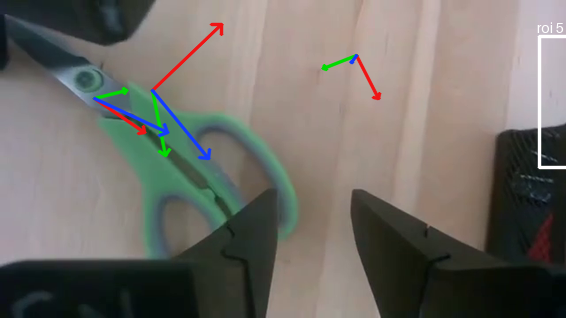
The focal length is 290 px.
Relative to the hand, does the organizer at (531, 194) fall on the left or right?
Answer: Right
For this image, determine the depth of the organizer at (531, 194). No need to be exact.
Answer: 14 cm
